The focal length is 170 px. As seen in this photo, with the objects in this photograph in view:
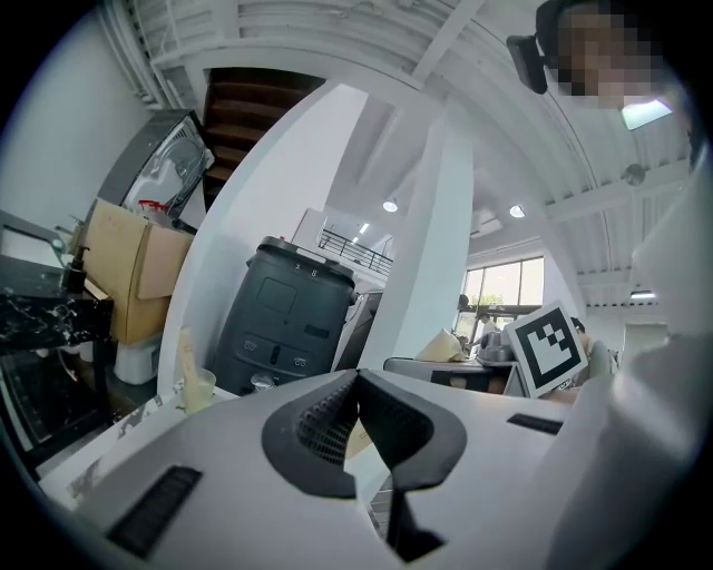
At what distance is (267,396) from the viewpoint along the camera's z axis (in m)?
0.067

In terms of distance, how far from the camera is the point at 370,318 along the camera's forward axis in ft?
3.415

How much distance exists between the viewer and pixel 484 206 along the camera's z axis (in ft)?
13.710

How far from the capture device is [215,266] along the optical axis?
2.119 ft

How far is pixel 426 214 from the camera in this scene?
1.986 ft

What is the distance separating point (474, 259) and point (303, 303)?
7.300 metres

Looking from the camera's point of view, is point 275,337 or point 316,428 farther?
point 275,337

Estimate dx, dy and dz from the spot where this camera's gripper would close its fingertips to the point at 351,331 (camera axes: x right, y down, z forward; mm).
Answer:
(-29, 284, 1118)

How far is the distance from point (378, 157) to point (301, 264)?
5215mm

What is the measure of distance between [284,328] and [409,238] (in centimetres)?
66.5

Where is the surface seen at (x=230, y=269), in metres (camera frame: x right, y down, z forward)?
(-0.669, -0.087, 0.785)

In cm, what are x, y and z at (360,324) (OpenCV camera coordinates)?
(4.1, 26.5, 113.5)

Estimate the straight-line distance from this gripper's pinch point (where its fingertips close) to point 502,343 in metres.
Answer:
0.150

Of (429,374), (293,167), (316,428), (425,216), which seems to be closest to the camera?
(316,428)

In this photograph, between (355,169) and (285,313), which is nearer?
(285,313)

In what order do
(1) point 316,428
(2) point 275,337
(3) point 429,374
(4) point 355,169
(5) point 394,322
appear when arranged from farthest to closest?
(4) point 355,169
(2) point 275,337
(5) point 394,322
(3) point 429,374
(1) point 316,428

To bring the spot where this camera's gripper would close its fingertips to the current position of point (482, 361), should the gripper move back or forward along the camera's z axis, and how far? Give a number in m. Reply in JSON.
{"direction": "forward", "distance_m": 0.026}

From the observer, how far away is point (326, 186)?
2624 mm

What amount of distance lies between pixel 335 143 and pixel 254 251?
1.753 m

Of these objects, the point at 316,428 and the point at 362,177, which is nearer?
the point at 316,428

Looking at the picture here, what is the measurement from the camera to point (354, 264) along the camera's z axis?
6.226 m

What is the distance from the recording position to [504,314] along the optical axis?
462.2 centimetres

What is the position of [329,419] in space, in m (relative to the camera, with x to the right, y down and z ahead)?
(-0.013, 0.068, 0.072)

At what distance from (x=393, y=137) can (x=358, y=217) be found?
9.238 ft

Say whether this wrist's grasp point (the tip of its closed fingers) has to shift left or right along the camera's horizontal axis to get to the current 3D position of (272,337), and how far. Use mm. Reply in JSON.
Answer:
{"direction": "left", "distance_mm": 363}

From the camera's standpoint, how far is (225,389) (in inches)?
22.92

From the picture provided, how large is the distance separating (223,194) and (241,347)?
0.684 m
